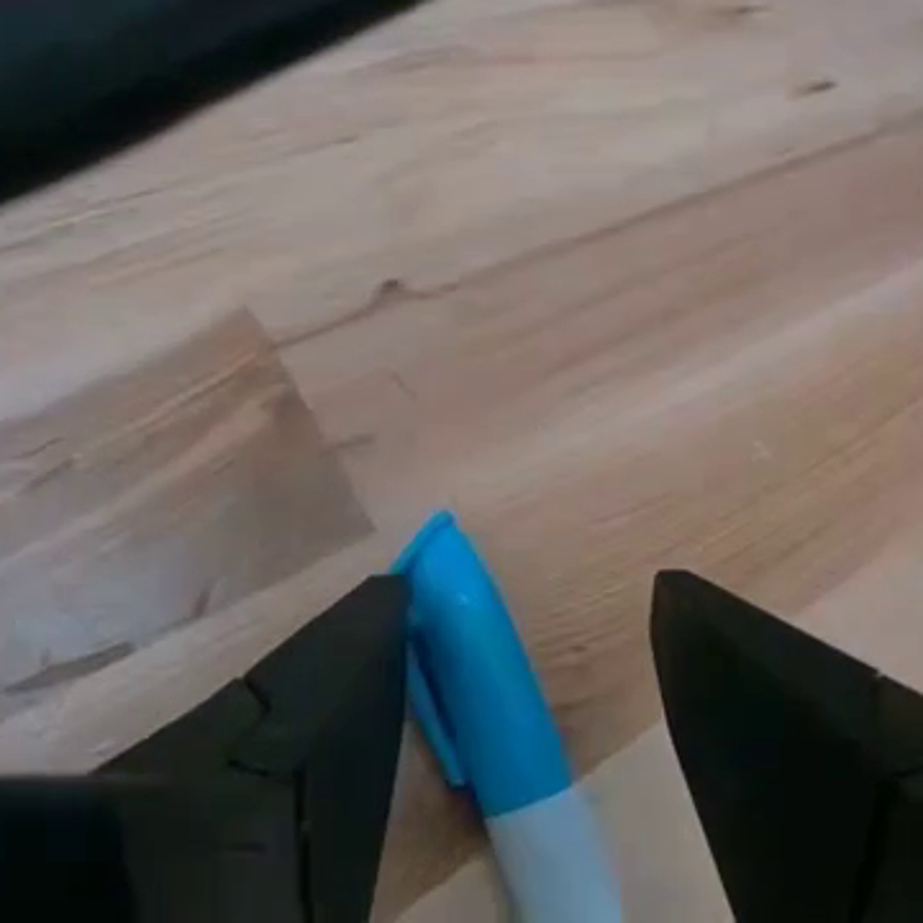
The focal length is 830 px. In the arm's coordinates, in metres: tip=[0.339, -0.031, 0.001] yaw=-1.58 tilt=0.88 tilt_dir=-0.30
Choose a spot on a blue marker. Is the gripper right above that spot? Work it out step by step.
Blue marker: pixel (483, 706)
Where the gripper would land: (512, 633)
Gap right in the image ≈ -0.008 m
Gap up in the image ≈ -0.012 m
Image right, in the arm's axes = (cos(yaw), sin(yaw)) = (cos(-1.58), sin(-1.58)) = (-0.009, -1.000)
Image up, in the arm's axes = (-sin(yaw), cos(yaw)) = (1.000, -0.009)
Move = gap right × image right + gap up × image up = -0.008 × (-0.009, -1.000) + (-0.012) × (1.000, -0.009) = (-0.012, 0.008) m
Goal = tip + move = (0.339, -0.031) + (-0.012, 0.008) = (0.327, -0.023) m
Distance to move = √((-0.012)² + 0.008²) = 0.014 m
Lined up (within 0.02 m)? 0.014 < 0.02, so yes
